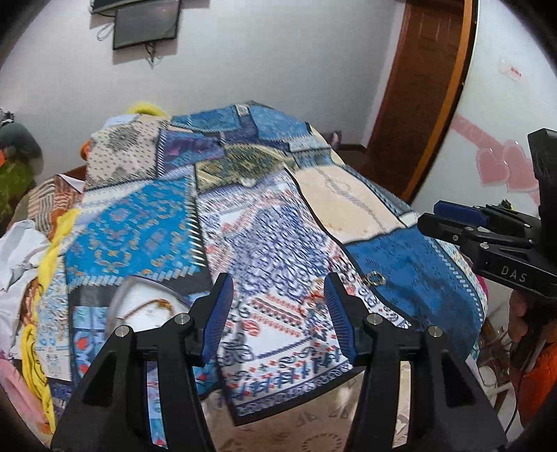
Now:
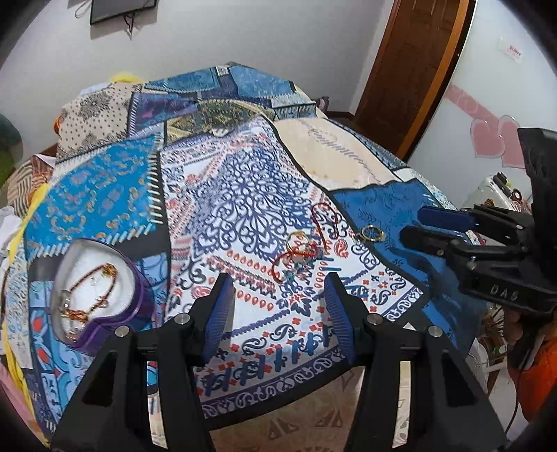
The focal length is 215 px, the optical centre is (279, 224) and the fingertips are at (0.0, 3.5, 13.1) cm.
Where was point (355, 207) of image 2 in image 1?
[363, 257]
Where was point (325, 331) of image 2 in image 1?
[336, 352]
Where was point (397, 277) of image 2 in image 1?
[392, 313]
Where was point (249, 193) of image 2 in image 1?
[281, 248]
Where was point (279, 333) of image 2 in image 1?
[304, 353]
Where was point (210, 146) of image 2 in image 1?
[242, 198]
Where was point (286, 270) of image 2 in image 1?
[309, 308]
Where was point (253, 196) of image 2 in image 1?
[284, 251]
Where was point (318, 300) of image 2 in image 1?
[332, 330]
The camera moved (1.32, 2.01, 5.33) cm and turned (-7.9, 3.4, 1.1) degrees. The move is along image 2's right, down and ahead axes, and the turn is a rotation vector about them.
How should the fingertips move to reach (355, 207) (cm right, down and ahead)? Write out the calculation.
In image 1: (363, 257)
Lens distortion: too large to triangulate
Estimated depth ≈ 19.7 cm
Right of the camera ≈ 7.4 cm
Down from the camera ≈ -1.6 cm
From the fingertips = (right, down, depth) - fingertips = (7.4, -1.6, 19.7) - (0.0, 3.5, 13.1) = (7.4, -5.1, 6.6) cm
Is that point where the fingertips would close? no
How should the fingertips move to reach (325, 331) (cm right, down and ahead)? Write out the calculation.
In image 1: (336, 352)
Lens distortion: too large to triangulate
Estimated depth ≈ 11.3 cm
Right of the camera ≈ 2.7 cm
Down from the camera ≈ 6.3 cm
From the fingertips = (right, down, depth) - fingertips = (2.7, 6.3, 11.3) - (0.0, 3.5, 13.1) = (2.7, 2.8, -1.8) cm
Is that point where the fingertips would close? no
